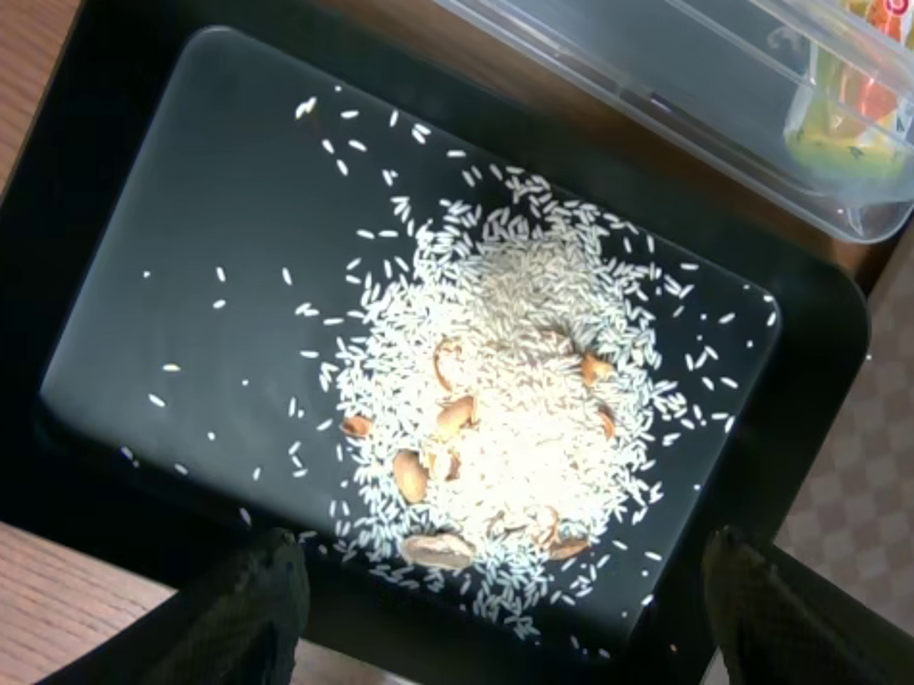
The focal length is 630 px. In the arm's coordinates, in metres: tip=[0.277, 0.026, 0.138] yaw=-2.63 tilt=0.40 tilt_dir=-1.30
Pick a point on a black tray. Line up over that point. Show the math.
Black tray: at (31, 483)
Spot straight below the gripper: (460, 402)
Error right in the image ≈ -0.148 m
Error up in the image ≈ -0.026 m
Image right, in the arm's axes = (cos(yaw), sin(yaw)) = (cos(-2.63), sin(-2.63)) = (-0.872, -0.490)
Image up, in the arm's axes = (-sin(yaw), cos(yaw)) = (0.490, -0.872)
Move = error right × image right + error up × image up = -0.148 × (-0.872, -0.490) + (-0.026) × (0.490, -0.872) = (0.116, 0.095) m
Target = tip + move = (0.277, 0.026) + (0.116, 0.095) = (0.393, 0.121) m
Length of the move = √(0.116² + 0.095²) = 0.150 m
Lined up before moving (within 0.02 m)? 0.150 ≥ 0.02, so no
